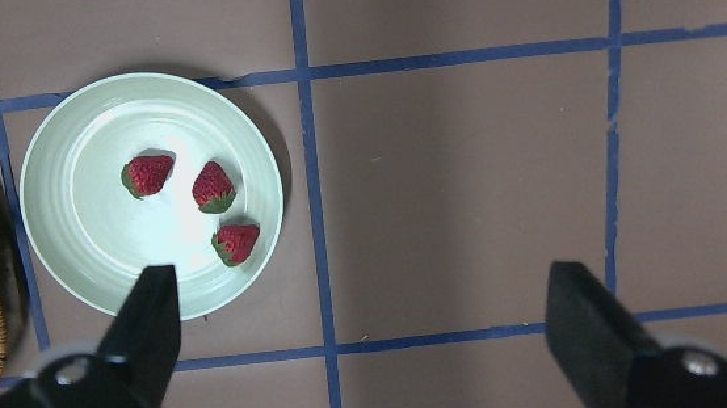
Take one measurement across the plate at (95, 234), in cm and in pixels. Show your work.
Physical span ≈ 18.9 cm
Edges: (19, 185), (283, 204)
Span in the image = √((283 − 19)² + (204 − 185)²) = 265 px
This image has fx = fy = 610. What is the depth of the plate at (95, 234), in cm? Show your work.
Distance = focal length × physical span ÷ span in the image = 610 × 18.9 ÷ 265 = 43.5 cm
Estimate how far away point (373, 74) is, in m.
0.45
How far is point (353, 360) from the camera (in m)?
0.51
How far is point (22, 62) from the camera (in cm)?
44.5
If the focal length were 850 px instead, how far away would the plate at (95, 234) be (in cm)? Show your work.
Distance = focal length × physical span ÷ span in the image = 850 × 18.9 ÷ 265 = 60.6 cm
